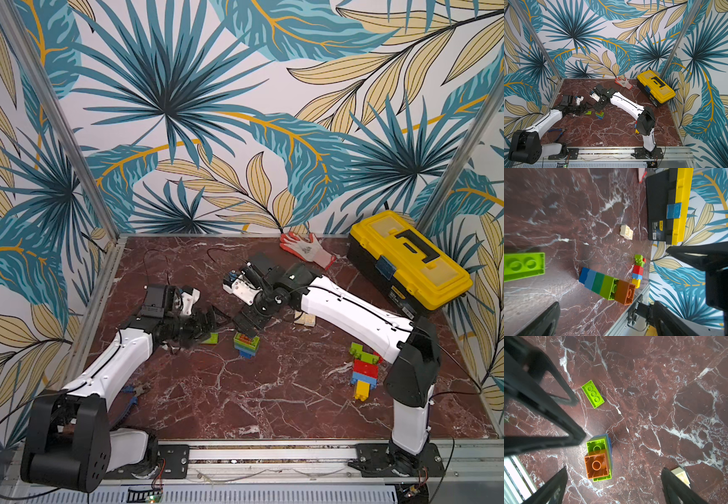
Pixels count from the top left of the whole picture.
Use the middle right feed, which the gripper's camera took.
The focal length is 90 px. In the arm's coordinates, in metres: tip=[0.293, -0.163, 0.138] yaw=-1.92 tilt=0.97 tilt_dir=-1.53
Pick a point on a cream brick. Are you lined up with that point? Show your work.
Cream brick: at (626, 232)
Going straight down, the gripper lands at: (551, 275)
Offset right in the image ≈ 0.244 m
Offset up in the image ≈ 0.076 m
Image right, in the arm's axes = (cos(yaw), sin(yaw)) = (cos(-1.92), sin(-1.92)) = (-0.342, -0.940)
Image up, in the arm's axes = (-sin(yaw), cos(yaw)) = (0.940, -0.342)
Move = offset right * image right + offset up * image up = 0.244 * (-0.342, -0.940) + 0.076 * (0.940, -0.342) = (-0.012, -0.255) m
Goal = tip + move = (0.293, -0.163) + (-0.012, -0.255) = (0.281, -0.418) m
Length of the move = sqrt((-0.012)^2 + (-0.255)^2) = 0.255 m
Lined up (within 0.02 m)? 0.255 >= 0.02, so no
